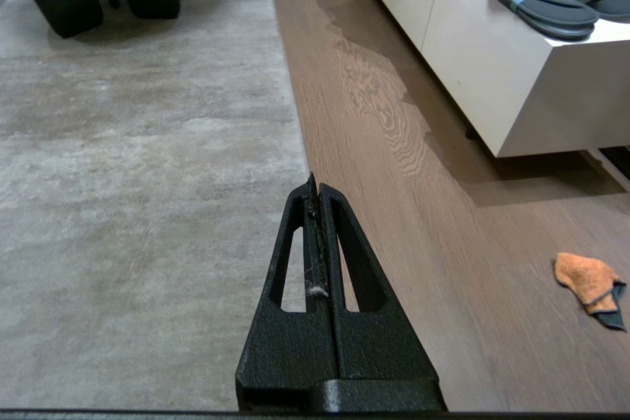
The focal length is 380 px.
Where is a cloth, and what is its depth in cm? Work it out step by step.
Position in the image: (590, 286)
Edge pixels: (580, 303), (613, 271)
Size in the image = sqrt((613 - 580)^2 + (303 - 271)^2) = 46 px
True size: about 9.8 cm
Depth = focal length * true size / size in the image = 380 * 9.8 / 46 = 81.0 cm
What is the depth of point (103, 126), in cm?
125.8
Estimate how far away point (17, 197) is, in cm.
105.7
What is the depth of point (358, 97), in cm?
134.2
